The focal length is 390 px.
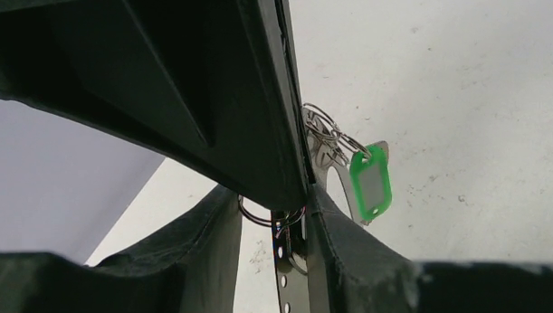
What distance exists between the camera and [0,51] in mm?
85

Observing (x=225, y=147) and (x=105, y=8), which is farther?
(x=225, y=147)

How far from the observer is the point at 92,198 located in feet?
2.225

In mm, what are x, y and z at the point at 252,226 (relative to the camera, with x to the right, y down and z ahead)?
(-26, 78, 444)

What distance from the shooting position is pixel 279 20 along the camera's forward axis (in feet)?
0.327

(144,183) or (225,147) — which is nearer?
(225,147)

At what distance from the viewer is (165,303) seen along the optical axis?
0.055 m

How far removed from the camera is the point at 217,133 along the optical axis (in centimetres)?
10.4

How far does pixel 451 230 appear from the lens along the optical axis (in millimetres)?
298

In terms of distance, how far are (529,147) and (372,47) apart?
0.886 feet

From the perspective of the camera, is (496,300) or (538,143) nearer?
(496,300)

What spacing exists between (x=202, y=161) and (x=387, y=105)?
1.159 ft

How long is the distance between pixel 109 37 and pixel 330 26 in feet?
1.937

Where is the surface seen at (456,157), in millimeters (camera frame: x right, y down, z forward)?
(156, 1, 334)

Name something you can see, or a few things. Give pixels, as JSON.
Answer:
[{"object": "wire split ring", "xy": [254, 217]}]

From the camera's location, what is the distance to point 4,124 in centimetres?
58.3

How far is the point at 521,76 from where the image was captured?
34.3 centimetres

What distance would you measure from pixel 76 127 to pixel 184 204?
0.795 ft
